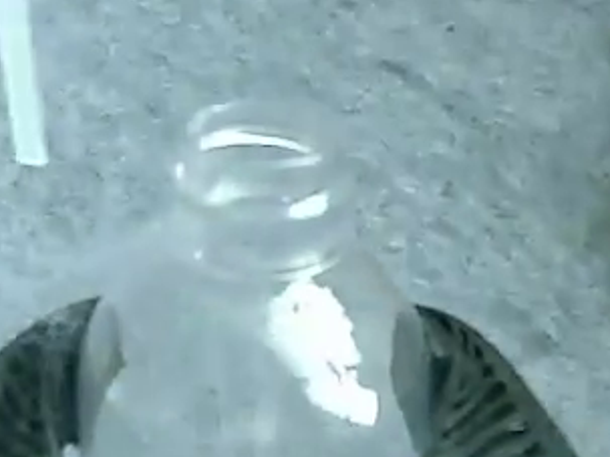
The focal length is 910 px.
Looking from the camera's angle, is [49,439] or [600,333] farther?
[600,333]

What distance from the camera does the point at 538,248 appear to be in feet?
0.749

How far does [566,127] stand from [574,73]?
0.018m

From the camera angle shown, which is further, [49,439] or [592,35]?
[592,35]

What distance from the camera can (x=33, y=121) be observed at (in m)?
0.227

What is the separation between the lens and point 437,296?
0.220 metres

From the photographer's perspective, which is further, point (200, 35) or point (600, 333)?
point (200, 35)

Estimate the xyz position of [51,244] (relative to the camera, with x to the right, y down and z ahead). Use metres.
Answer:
(-0.060, 0.004, 0.215)

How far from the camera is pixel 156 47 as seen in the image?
0.240 meters

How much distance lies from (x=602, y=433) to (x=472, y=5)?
12.0 centimetres

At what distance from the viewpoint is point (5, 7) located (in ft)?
0.784

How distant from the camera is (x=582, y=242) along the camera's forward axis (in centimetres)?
23.0

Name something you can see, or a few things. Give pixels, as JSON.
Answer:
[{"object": "clear bottle", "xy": [258, 202]}]

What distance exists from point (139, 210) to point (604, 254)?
11.6 centimetres

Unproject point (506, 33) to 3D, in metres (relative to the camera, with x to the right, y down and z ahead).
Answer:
(0.057, -0.055, 0.253)

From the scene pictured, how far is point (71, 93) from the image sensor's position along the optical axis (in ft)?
0.761

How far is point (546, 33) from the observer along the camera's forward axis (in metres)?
0.255

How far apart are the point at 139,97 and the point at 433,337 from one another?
0.456 feet
